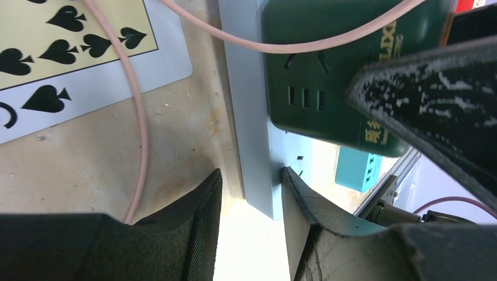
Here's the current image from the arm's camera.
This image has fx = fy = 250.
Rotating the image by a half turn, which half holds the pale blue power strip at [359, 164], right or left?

left

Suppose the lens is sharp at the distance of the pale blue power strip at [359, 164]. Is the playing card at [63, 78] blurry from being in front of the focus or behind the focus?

in front of the focus

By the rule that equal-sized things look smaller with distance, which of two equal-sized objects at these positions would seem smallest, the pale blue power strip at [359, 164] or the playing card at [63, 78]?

the pale blue power strip

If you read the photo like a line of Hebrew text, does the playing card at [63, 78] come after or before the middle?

after

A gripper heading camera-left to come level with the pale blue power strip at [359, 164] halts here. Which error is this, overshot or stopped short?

overshot

